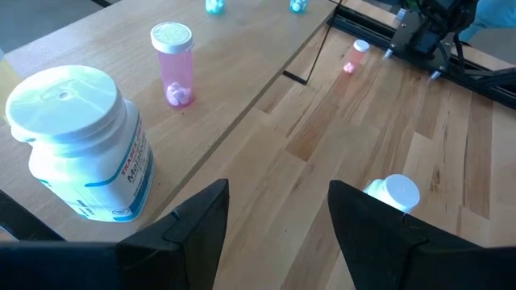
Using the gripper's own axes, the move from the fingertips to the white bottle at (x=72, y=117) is 8.2 cm left, 3.2 cm up and 0.1 cm forward.
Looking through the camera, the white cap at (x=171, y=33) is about 17.2 cm away.
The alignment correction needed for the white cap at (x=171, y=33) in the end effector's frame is 6.9 cm left and 6.8 cm up.
